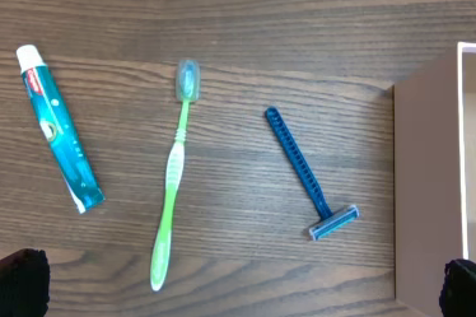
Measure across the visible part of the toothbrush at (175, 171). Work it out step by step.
Actual size ≈ 18.3 cm
Opposite edges: (159, 289), (191, 60)
Apparent size = √((191 − 159)² + (289 − 60)²) = 231 px
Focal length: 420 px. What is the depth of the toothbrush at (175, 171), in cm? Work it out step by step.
Distance = focal length × actual size / apparent size = 420 × 18.3 / 231 = 33.3 cm
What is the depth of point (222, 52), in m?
0.367
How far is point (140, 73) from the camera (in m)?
0.358
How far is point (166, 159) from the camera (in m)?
0.346
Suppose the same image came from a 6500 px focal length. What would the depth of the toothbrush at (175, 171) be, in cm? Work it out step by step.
Distance = focal length × actual size / apparent size = 6500 × 18.3 / 231 = 514.9 cm
